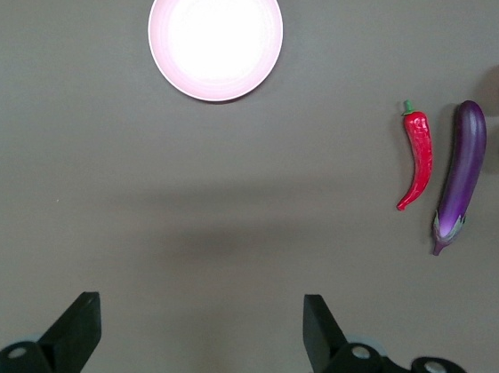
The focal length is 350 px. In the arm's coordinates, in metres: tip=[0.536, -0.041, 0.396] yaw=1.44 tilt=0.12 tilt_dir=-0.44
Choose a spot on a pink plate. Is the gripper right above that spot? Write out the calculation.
Pink plate: at (215, 29)
Where the gripper would land: (227, 160)
Gap right in the picture ~ -0.015 m
Gap up in the picture ~ 0.201 m
Picture right, in the arm's axes = (cos(yaw), sin(yaw)) = (cos(1.44), sin(1.44)) = (0.130, 0.991)
Picture up, in the arm's axes = (-sin(yaw), cos(yaw)) = (-0.991, 0.130)
Move = gap right * picture right + gap up * picture up = -0.015 * (0.130, 0.991) + 0.201 * (-0.991, 0.130) = (-0.201, 0.011) m
Target = tip + move = (0.536, -0.041) + (-0.201, 0.011) = (0.335, -0.030) m
Length of the move = sqrt((-0.201)**2 + 0.011**2) = 0.201 m
Lined up (within 0.02 m)? 0.201 >= 0.02, so no
